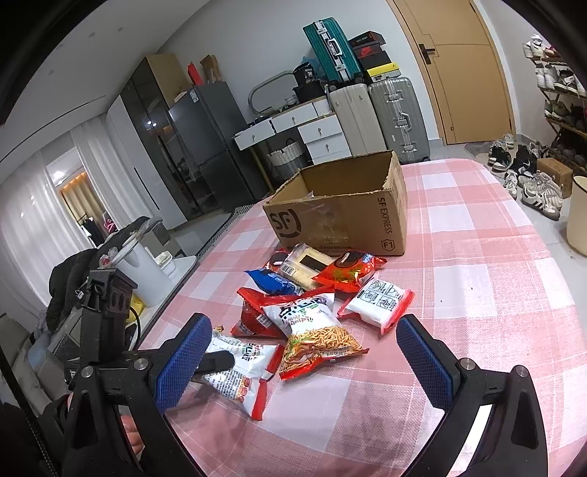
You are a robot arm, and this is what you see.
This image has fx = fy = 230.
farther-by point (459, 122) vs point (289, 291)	142 centimeters
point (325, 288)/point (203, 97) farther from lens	point (203, 97)
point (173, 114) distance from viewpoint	196 centimeters
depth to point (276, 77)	190 centimeters
